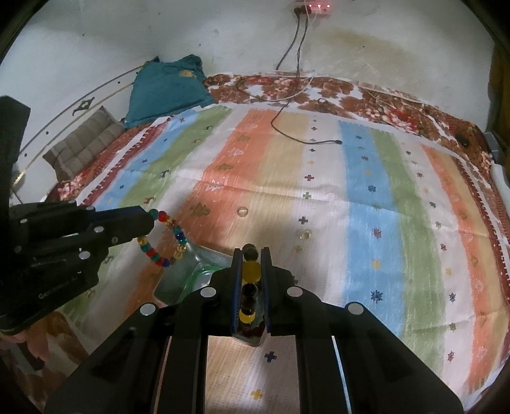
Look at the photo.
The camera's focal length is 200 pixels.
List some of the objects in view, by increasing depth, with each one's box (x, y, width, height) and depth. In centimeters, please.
- clear plastic container: [154, 243, 78, 62]; 28.1 cm
- teal pillow: [125, 54, 90, 74]; 71.6 cm

